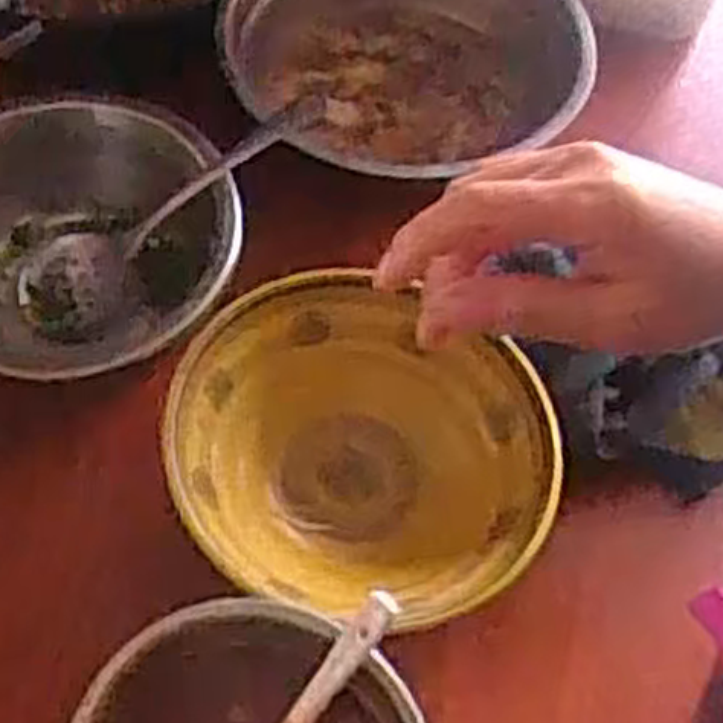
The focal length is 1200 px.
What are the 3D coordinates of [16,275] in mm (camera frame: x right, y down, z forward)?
(-192, -47, 654)

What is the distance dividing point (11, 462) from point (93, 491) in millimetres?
44

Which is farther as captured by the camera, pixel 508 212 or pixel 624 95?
pixel 624 95

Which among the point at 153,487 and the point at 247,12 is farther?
the point at 247,12

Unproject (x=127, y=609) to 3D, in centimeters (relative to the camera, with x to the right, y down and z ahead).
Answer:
(-11.5, 11.9, 60.1)

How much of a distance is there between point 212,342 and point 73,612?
146mm

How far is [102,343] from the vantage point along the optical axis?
2.120 feet

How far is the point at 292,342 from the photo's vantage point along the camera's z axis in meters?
0.601

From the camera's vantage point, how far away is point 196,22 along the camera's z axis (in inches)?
27.84

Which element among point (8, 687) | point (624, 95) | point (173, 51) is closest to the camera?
point (8, 687)

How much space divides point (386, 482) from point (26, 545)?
0.588ft

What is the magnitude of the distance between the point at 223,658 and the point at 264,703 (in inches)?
0.93

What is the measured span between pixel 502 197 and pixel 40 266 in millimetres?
330

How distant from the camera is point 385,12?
754 mm

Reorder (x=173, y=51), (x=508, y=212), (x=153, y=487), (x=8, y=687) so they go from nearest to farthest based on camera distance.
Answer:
1. (x=508, y=212)
2. (x=8, y=687)
3. (x=153, y=487)
4. (x=173, y=51)

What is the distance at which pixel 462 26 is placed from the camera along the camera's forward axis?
0.760 metres

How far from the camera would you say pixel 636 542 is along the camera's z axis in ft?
2.024

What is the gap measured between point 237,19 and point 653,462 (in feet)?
1.142

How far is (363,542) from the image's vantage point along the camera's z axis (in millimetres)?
588

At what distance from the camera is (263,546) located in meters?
0.573

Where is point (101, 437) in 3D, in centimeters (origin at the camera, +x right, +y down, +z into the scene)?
(-13.5, 3.9, 62.4)

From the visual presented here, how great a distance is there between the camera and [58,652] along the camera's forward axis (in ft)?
1.902

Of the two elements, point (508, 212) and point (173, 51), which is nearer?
point (508, 212)
